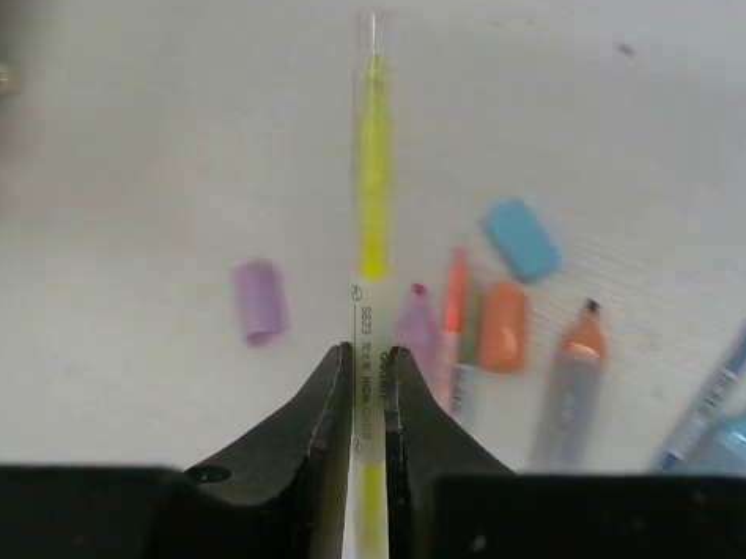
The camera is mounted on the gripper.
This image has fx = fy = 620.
Input: I'd like the real length of the light blue block located at (512, 227), please. (in cm) Format: JSON
Output: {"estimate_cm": 4.3}
Input: Report the point-to-point distance between the small purple block located at (260, 282) and the orange eraser-like block located at (504, 323). (in cm) Format: JSON
Output: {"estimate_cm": 13.9}
Input: Width of the orange eraser-like block located at (504, 323) please. (in cm) Format: JSON
Output: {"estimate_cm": 2.4}
Input: how big is the orange eraser-like block located at (504, 323) lengthwise
(in cm) Format: JSON
Output: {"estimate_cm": 4.4}
Input: Tell me how wide the light blue block located at (512, 227) is. (in cm) Format: JSON
Output: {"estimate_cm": 2.5}
Input: Quick question, how long is the small purple block located at (260, 282) (cm)? Format: JSON
Output: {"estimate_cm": 4.6}
